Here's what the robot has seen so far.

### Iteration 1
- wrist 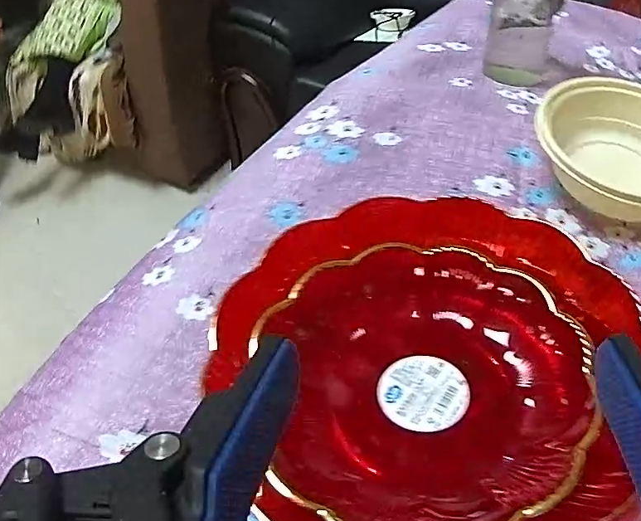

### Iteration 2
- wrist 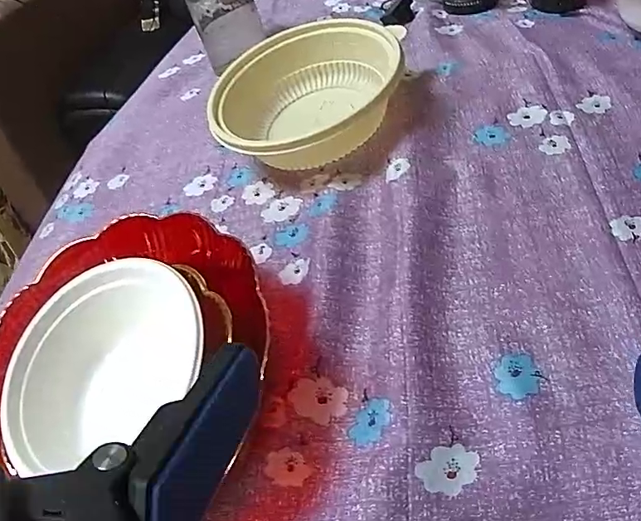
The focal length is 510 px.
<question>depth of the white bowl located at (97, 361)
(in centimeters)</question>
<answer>approximately 27.7 centimetres</answer>
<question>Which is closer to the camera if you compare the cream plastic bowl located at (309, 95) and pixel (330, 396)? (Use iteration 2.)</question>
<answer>pixel (330, 396)</answer>
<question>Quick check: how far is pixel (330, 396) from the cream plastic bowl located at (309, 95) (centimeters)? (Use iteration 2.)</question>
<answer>approximately 25.8 centimetres</answer>
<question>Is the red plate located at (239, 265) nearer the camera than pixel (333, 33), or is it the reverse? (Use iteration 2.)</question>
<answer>the red plate located at (239, 265)</answer>
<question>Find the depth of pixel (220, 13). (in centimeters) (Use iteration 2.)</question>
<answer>approximately 45.0 centimetres</answer>
